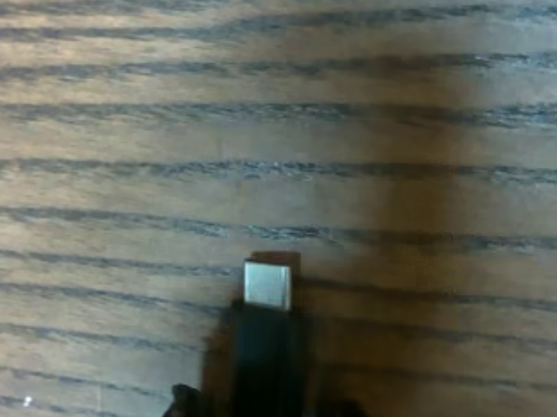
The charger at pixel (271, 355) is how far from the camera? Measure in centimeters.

9.3

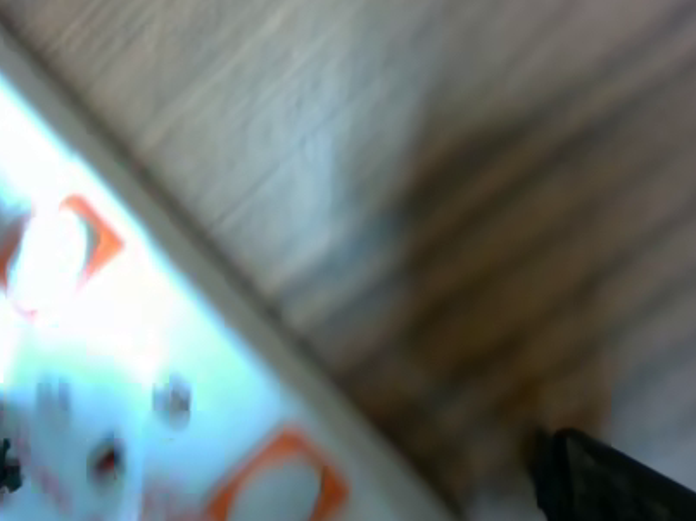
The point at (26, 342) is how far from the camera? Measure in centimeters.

8.9

